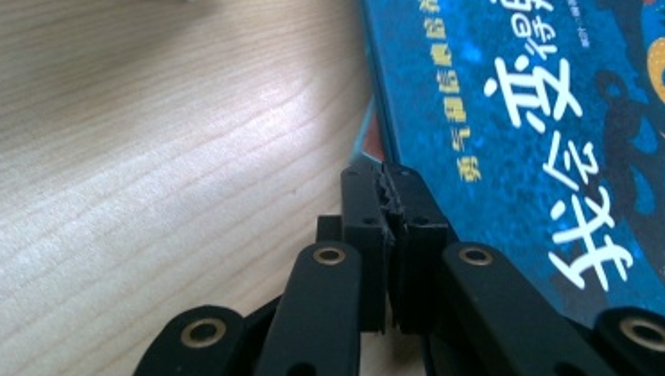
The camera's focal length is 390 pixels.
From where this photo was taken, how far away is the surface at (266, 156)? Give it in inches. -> 4.9 in
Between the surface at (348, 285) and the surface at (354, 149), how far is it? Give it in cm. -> 7.3 cm
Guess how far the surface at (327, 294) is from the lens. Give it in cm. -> 6.3 cm
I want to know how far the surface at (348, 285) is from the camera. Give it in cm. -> 6.5 cm
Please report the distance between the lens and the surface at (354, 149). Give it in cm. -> 13.2 cm
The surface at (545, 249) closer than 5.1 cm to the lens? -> no
